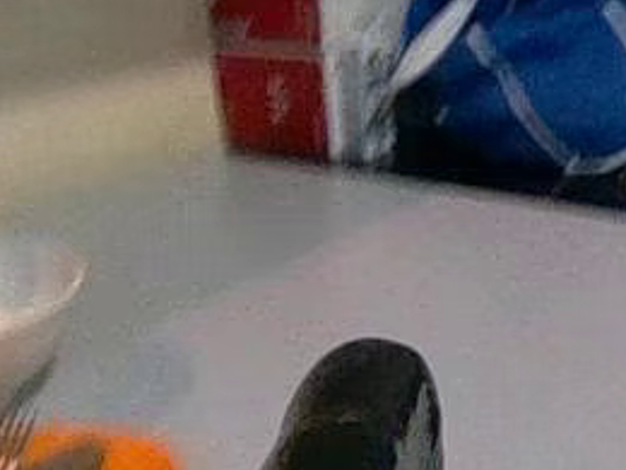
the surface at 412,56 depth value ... 89.5 cm
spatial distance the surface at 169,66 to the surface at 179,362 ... 47.9 cm
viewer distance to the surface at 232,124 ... 98.5 cm
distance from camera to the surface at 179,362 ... 49.0 cm
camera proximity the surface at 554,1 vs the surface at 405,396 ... the surface at 405,396
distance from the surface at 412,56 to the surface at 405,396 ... 83.1 cm
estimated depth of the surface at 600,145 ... 82.9 cm
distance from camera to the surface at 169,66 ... 91.6 cm
